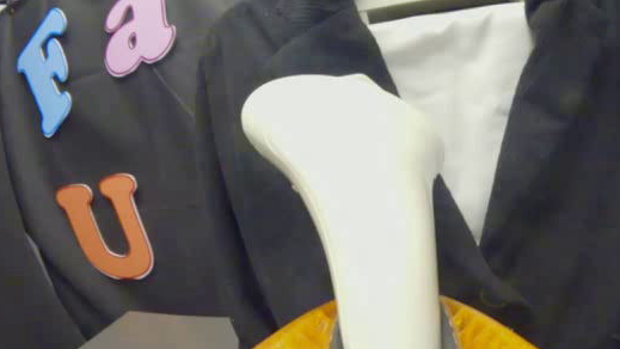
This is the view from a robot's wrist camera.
What margin of depth does the spot at pixel (120,4) have over the cream-white garment steamer near (369,249)? Tell me briefly.
Looks like 63.3 cm.
From this vantage point, how far off is the black jacket near (590,167)? Tell me briefly.
I'd say 21.9 cm.
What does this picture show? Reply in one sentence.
A smooth cream-white handheld device is held up by orange gripper fingers in front of dark clothing and black fabric decorated with colourful letters.
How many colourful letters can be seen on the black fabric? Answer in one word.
Three
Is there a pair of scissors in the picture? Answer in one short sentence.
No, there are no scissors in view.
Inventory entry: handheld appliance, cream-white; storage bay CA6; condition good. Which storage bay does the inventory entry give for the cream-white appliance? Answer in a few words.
Storage bay CA6
